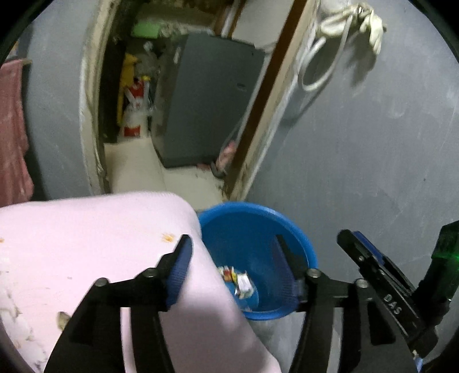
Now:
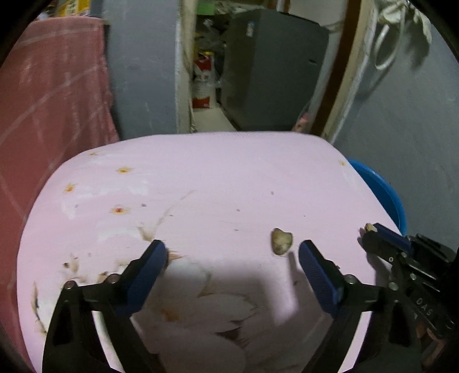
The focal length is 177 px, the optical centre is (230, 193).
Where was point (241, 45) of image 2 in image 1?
[169, 72]
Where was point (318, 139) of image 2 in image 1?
[164, 199]
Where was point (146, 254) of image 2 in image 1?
on the gripper
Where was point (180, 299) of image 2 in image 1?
out of view
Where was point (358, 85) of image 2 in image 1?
[284, 109]
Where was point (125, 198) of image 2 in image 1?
out of view
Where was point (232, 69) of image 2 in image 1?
[160, 97]
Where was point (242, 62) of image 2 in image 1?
[167, 91]
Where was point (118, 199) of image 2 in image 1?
out of view
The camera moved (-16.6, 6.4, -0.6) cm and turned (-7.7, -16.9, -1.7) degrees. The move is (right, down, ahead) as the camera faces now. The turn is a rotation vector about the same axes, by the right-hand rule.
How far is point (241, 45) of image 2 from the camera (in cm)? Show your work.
Match in image 1: (169, 72)
Lens distortion: too large to triangulate
Depth by eye ≈ 77.3 cm
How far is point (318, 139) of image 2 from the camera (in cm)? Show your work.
Match in image 1: (164, 199)
Lens distortion: too large to triangulate
Depth by eye ≈ 25.5 cm
